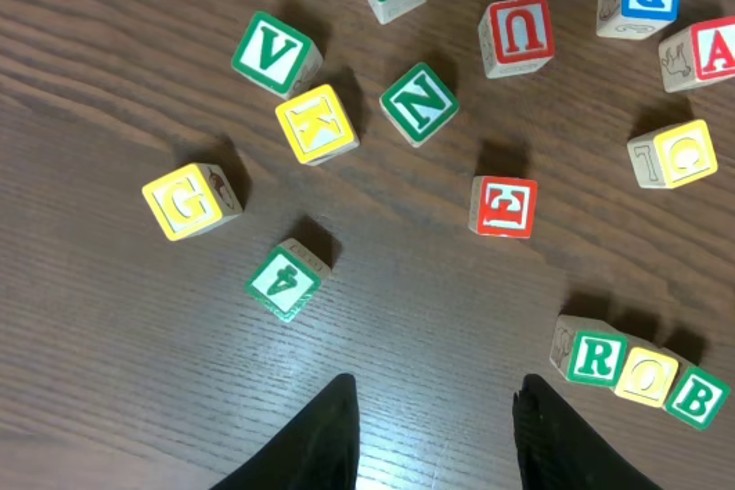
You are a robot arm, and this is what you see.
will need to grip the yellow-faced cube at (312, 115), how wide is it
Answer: Looks like 3.1 cm.
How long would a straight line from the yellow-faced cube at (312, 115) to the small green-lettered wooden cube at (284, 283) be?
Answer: Just about 8.5 cm.
